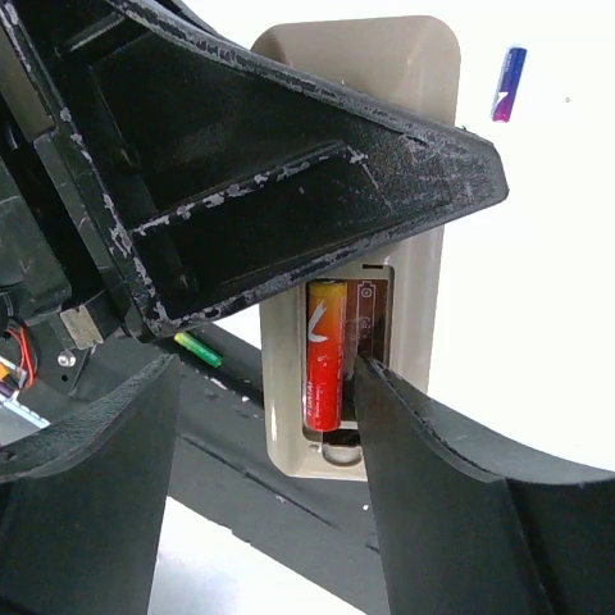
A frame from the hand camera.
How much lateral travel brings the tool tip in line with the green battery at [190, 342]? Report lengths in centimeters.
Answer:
6.4 centimetres left to line up with the green battery at [190, 342].
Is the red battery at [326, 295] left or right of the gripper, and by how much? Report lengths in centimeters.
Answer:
1.6 centimetres right, more or less.
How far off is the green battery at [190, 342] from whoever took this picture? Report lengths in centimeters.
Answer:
Close to 40.8 centimetres.
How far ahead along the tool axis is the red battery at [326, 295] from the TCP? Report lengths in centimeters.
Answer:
Around 0.6 centimetres forward.
